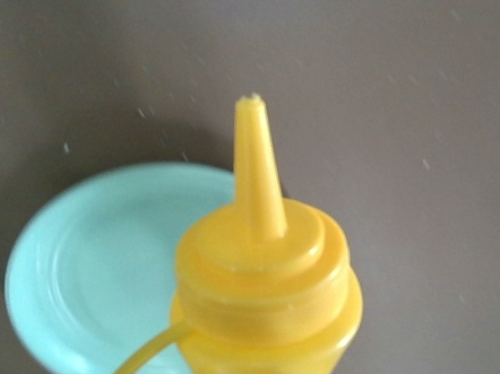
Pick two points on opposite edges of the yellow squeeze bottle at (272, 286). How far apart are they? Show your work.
True span ≈ 4.3 cm
Edges: (189, 330), (347, 248)
Span in the image = √((347 − 189)² + (330 − 248)²) = 178 px
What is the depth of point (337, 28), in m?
0.25
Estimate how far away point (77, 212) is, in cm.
25.1
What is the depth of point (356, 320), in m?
0.11
